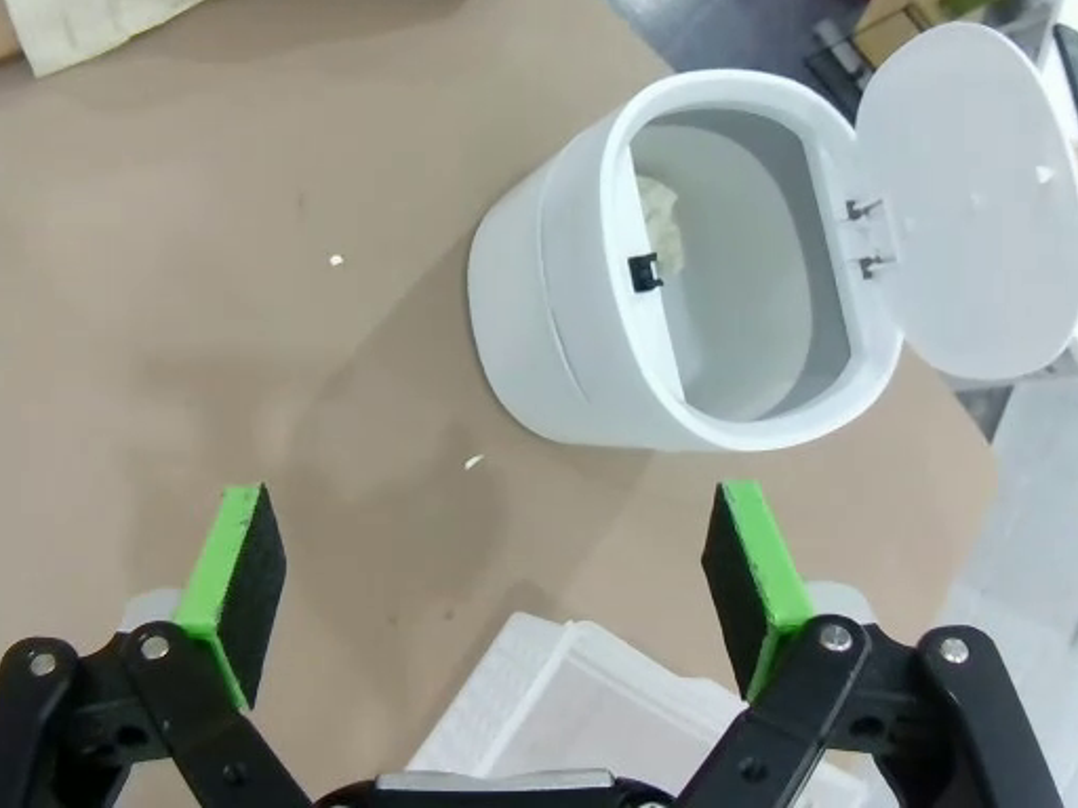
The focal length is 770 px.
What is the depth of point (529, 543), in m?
0.346
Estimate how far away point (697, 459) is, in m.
0.391
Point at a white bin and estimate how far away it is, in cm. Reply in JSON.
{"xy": [708, 272], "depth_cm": 36.8}
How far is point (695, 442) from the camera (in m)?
0.243
